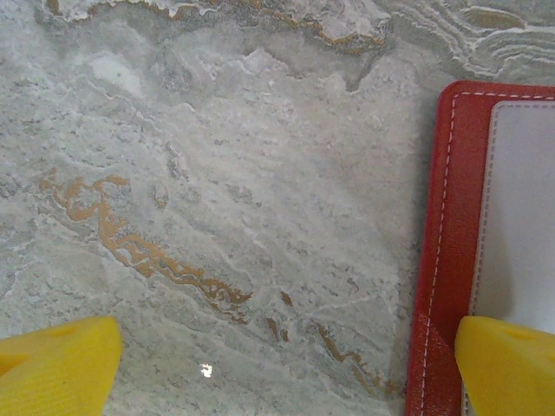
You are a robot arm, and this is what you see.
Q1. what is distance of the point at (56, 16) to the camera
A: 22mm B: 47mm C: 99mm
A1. C

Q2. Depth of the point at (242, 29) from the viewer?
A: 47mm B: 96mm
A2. B

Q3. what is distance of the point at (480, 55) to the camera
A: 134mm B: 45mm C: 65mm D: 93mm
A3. D

